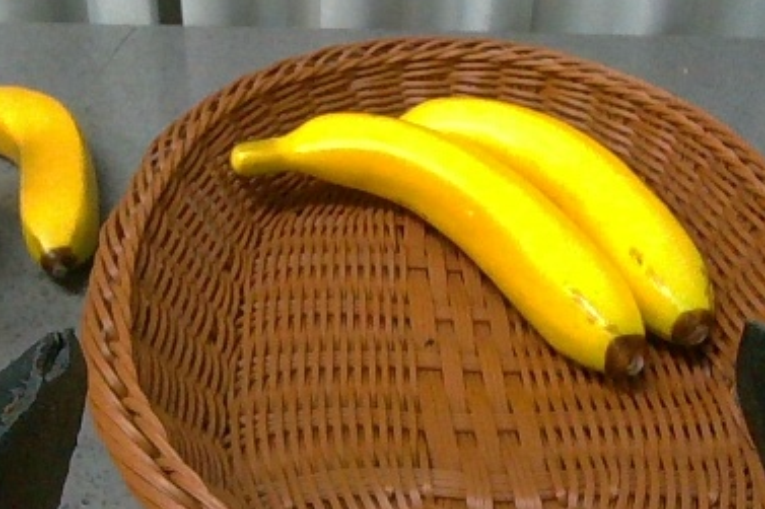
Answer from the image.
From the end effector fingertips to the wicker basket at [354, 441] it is 0.18m.
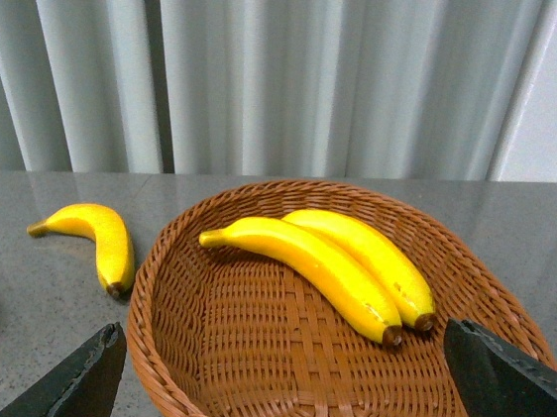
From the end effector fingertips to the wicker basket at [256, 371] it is 0.19m.
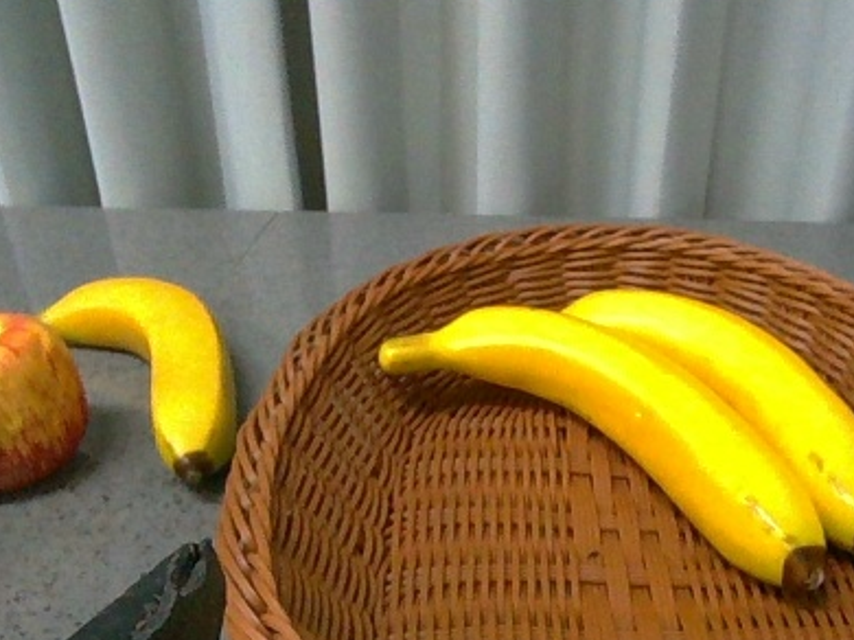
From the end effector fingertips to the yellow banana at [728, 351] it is 0.28m.
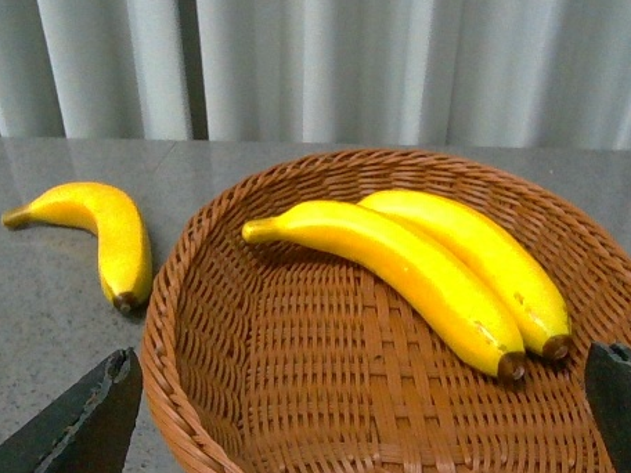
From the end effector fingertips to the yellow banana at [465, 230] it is 0.28m.
